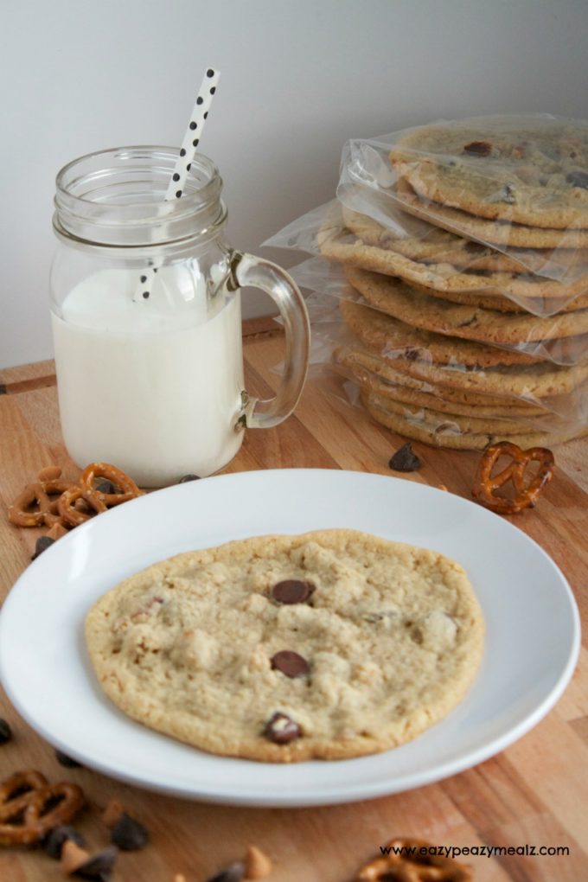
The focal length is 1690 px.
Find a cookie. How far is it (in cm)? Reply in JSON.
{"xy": [290, 647], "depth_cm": 58.0}
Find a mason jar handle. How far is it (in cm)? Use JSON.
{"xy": [292, 335], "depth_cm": 70.1}
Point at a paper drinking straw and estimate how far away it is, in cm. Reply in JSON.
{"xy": [184, 162], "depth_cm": 65.7}
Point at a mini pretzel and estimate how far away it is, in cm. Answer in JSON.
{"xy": [95, 495], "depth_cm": 67.4}
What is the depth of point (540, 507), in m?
0.69
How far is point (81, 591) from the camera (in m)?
0.62
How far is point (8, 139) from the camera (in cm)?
74.1
